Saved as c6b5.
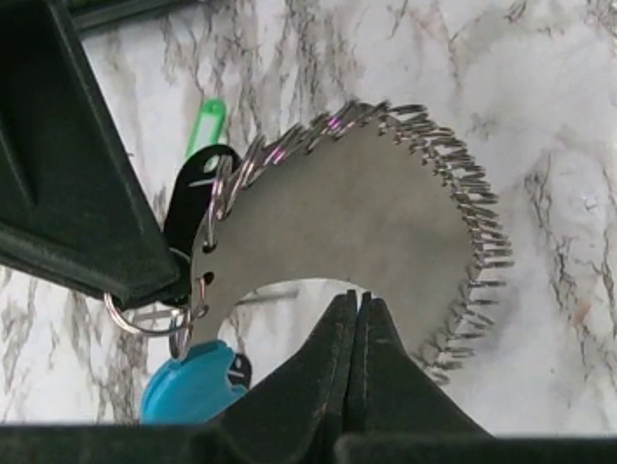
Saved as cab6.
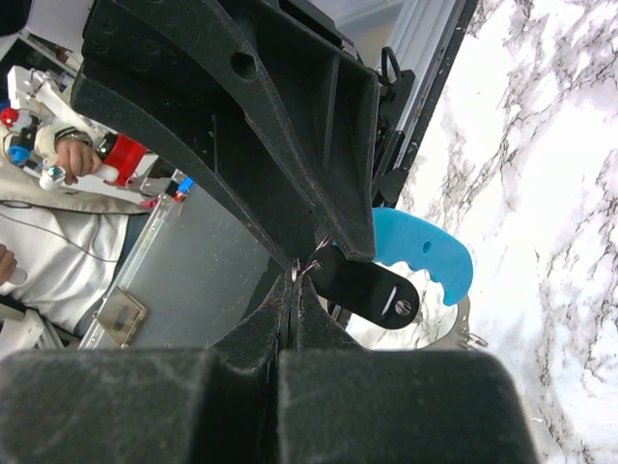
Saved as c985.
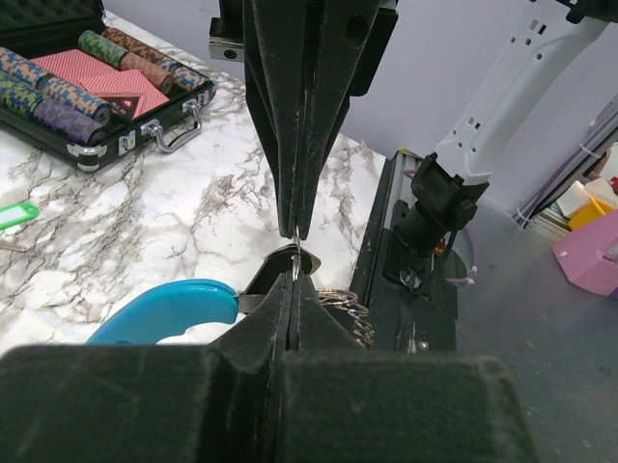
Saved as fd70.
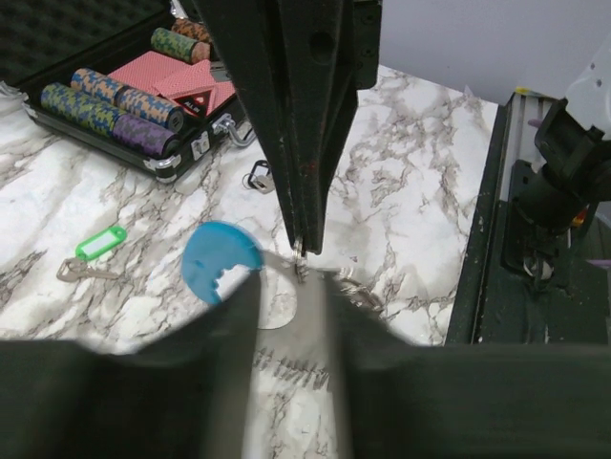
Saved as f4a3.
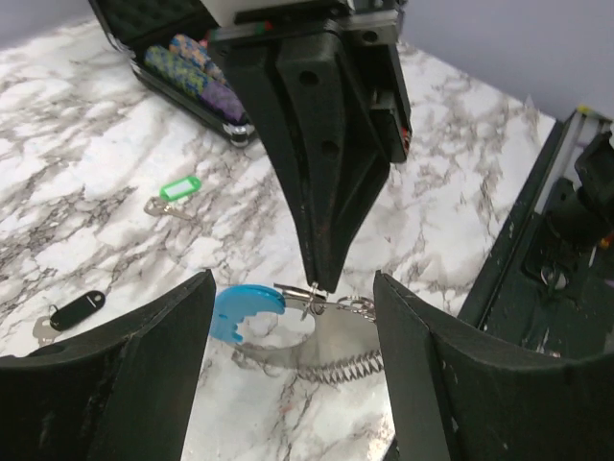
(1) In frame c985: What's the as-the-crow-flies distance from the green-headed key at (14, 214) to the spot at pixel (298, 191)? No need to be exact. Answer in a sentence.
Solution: That's roughly 35 centimetres.
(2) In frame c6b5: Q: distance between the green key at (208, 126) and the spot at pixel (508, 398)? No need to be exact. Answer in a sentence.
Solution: I'd say 26 centimetres.
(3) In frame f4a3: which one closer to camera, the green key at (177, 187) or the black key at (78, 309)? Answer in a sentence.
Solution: It's the black key.
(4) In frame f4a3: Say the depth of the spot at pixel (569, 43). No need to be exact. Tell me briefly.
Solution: Looks like 60 centimetres.
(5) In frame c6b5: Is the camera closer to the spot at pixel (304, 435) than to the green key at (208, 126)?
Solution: Yes
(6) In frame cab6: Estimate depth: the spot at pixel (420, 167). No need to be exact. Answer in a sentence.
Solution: It's about 40 centimetres away.
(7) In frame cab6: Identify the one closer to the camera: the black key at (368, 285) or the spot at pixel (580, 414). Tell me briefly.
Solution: Going with the black key at (368, 285).
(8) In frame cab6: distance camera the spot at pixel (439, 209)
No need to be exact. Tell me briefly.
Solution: Looks like 36 centimetres.
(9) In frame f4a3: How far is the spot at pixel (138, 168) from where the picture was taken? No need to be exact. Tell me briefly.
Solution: Around 45 centimetres.
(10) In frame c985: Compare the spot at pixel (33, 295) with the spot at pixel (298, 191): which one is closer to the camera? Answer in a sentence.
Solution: The nearer one is the spot at pixel (298, 191).
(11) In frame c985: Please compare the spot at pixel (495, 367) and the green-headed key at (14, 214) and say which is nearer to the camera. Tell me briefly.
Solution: the spot at pixel (495, 367)
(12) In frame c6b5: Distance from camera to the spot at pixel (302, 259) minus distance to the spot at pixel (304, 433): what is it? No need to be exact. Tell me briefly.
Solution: Something like 11 centimetres.
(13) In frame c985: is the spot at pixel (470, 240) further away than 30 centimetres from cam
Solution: Yes
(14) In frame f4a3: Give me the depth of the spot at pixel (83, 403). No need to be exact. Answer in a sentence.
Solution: It's about 6 centimetres away.
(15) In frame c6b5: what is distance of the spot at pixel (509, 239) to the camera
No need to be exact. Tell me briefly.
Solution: Around 32 centimetres.
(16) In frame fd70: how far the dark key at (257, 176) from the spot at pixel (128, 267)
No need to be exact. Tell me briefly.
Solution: Around 17 centimetres, point to point.
